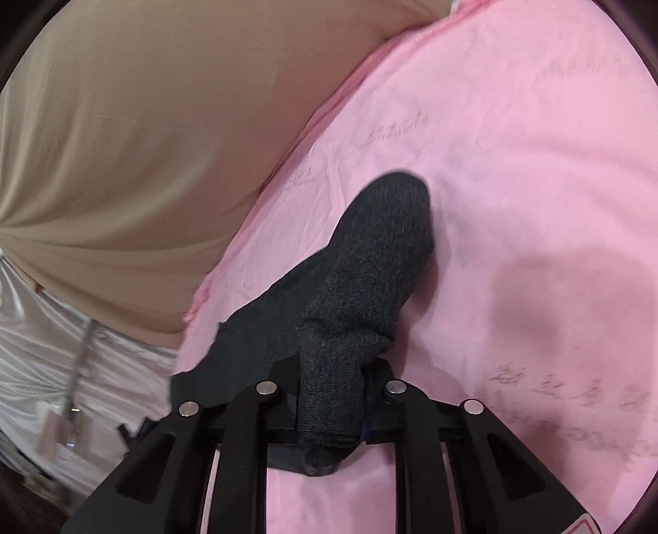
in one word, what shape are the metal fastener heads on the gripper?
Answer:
round
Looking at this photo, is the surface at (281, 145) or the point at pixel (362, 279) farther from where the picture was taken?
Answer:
the surface at (281, 145)
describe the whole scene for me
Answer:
a black gripper is holding or hovering right at a bunched-up piece of dark grey fabric on a pink sheet. there's faint script-like writing on the sheet, and a beige cloth-covered surface sits at the upper left. some shiny silvery material shows at the lower left.
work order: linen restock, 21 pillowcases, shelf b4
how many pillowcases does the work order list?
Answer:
21 pillowcases
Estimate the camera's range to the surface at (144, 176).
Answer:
15.1 in
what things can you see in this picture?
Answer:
a dark grey piece of fabric, a pink sheet, a beige cloth-covered surface, some shiny silvery material and a black gripper.
